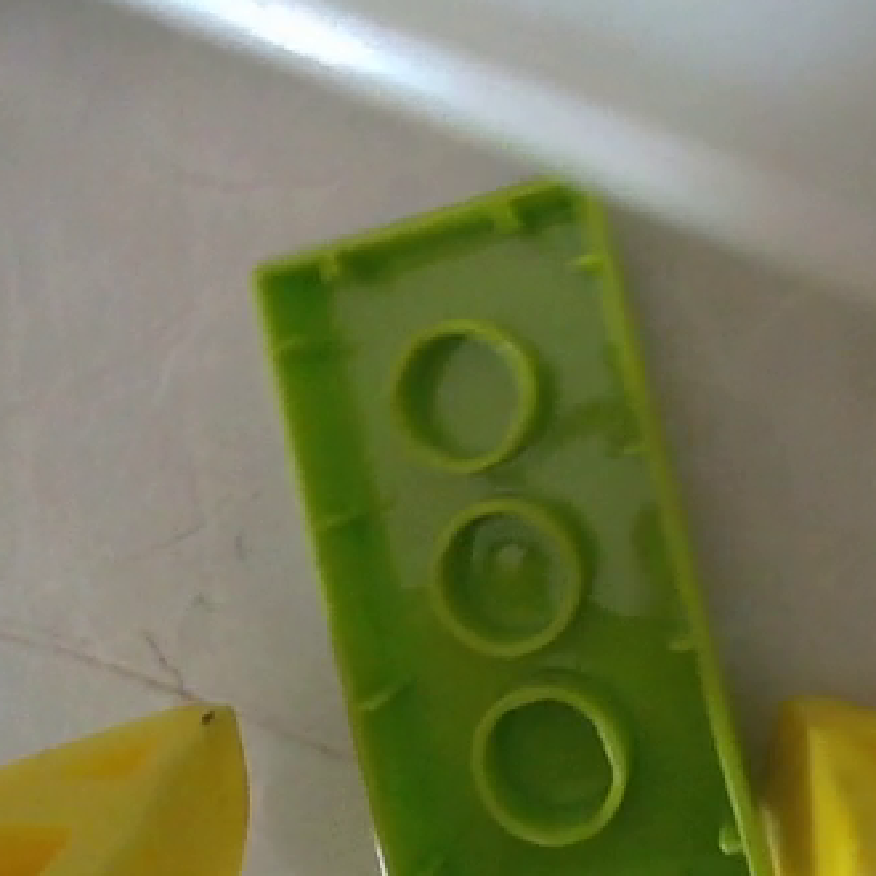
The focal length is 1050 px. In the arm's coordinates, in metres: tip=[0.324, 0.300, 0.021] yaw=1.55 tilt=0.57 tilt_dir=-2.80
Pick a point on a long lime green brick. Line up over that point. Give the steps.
Long lime green brick: at (558, 797)
Going straight down, the gripper lands at: (500, 758)
Gap right in the image ≈ 0.005 m
Gap up in the image ≈ -0.004 m
Image right, in the arm's axes = (cos(yaw), sin(yaw)) = (cos(1.55), sin(1.55)) = (0.021, 1.000)
Image up, in the arm's axes = (-sin(yaw), cos(yaw)) = (-1.000, 0.021)
Move = gap right · image right + gap up · image up = 0.005 · (0.021, 1.000) + (-0.004) · (-1.000, 0.021) = (0.004, 0.005) m
New position = tip + move = (0.324, 0.300) + (0.004, 0.005) = (0.328, 0.305) m
Distance to move = √(0.004² + 0.005²) = 0.006 m
Already lined up (within 0.02 m)? 0.006 < 0.02, so yes
